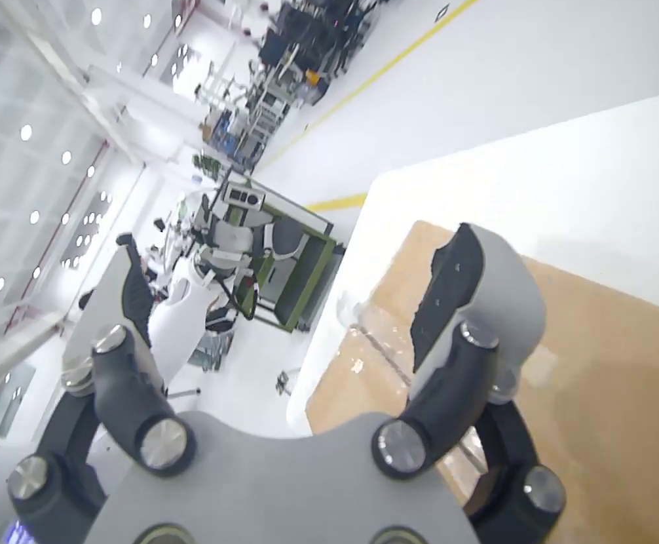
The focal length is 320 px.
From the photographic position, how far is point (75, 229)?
5608mm

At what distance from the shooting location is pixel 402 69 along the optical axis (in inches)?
96.64

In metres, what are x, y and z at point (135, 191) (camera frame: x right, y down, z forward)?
(-4.089, -1.636, 5.911)

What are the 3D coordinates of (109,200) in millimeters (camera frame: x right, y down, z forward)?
(-4579, -1435, 5779)

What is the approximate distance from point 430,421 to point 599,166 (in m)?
0.415

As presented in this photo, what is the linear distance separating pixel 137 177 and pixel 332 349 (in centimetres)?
696.6

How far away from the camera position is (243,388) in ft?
8.479

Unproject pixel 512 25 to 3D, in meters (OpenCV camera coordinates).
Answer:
(1.015, -1.333, 1.561)

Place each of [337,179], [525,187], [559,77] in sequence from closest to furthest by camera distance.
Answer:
[525,187] < [559,77] < [337,179]

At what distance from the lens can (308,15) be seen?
3.509 metres

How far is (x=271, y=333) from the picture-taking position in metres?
2.561

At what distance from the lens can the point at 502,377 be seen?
83 millimetres

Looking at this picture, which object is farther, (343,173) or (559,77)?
(343,173)

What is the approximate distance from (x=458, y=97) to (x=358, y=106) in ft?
4.681

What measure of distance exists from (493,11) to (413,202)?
205.3 cm

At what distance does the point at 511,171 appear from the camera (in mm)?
440

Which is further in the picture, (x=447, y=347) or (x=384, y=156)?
(x=384, y=156)

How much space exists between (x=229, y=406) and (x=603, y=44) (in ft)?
10.446

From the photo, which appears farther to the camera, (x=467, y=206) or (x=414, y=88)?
(x=414, y=88)

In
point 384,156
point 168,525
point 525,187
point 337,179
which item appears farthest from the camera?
point 337,179

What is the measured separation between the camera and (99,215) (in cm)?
575.4

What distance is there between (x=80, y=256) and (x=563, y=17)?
763.5 cm

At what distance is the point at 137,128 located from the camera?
18.280ft
